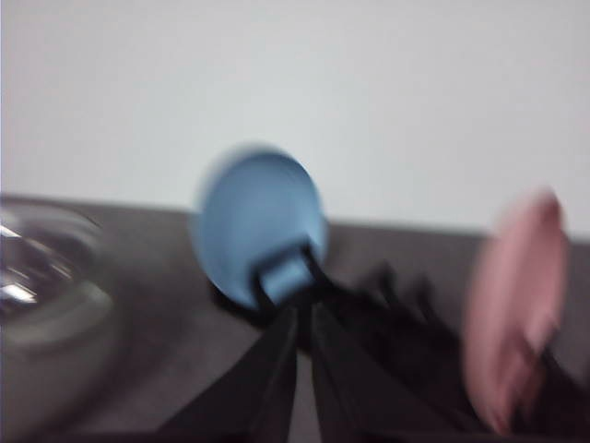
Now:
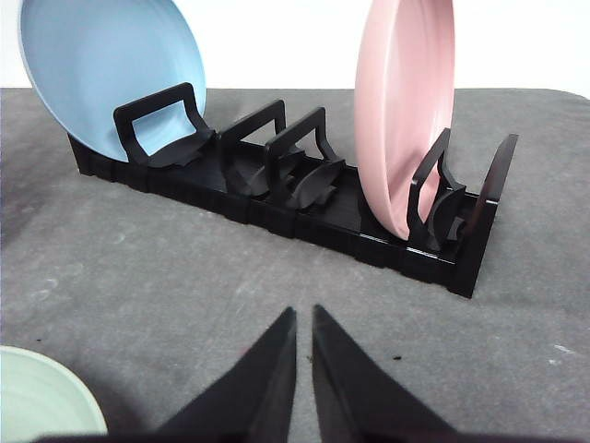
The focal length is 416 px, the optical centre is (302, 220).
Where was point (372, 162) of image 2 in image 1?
[481, 382]
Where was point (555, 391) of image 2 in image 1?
out of view
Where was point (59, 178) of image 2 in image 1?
[196, 310]
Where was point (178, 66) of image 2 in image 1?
[301, 218]
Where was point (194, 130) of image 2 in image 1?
[308, 274]
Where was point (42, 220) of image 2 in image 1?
[183, 355]
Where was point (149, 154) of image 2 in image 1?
[271, 299]
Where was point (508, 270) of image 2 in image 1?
out of view
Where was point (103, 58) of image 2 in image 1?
[245, 217]
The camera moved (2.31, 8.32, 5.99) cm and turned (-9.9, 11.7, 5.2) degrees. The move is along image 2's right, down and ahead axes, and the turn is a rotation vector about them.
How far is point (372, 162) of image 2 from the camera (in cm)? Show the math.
Match in image 1: (481, 382)
Lens distortion: small
Corrected for the turn = (481, 382) rotated by (9.9, -11.7, -5.2) degrees = (391, 285)
Shift in y = 285 − 162 = 123 px
Pixels from centre = 285 − 220 = 65 px
Depth = (focal length × move down − pixels from centre × move ahead) ÷ shift = (416 × 8.32 − 65 × 5.99) ÷ 123 = (3461.12 − 389.35) ÷ 123 = 3071.77 ÷ 123 = 25.0 cm
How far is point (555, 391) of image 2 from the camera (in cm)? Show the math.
Match in image 1: out of view, so can't triangulate
Depth by eye ≈ 23.3 cm
